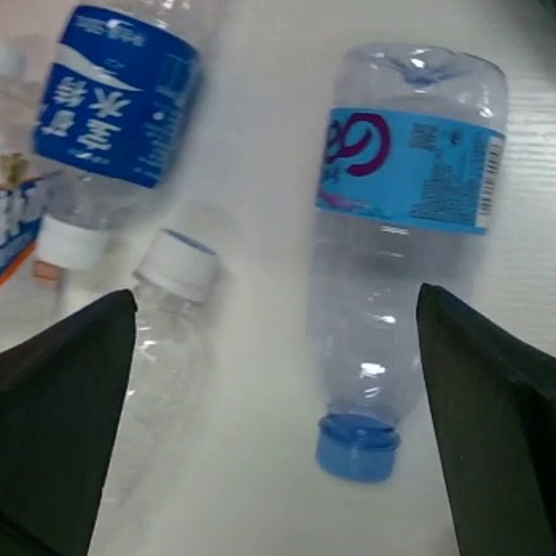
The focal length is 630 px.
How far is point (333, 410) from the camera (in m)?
0.270
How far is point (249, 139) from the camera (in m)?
0.302
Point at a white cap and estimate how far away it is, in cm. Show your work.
Location: (179, 265)
Endpoints: (149, 250), (213, 281)
Size in pixels = sqrt((213 - 149)**2 + (281 - 250)**2) = 71 px
Physical size ~ 3.0 cm
Distance from the camera = focal length * physical size / size in pixels = 630 * 3.0 / 71 = 26.6 cm
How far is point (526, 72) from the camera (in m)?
0.263
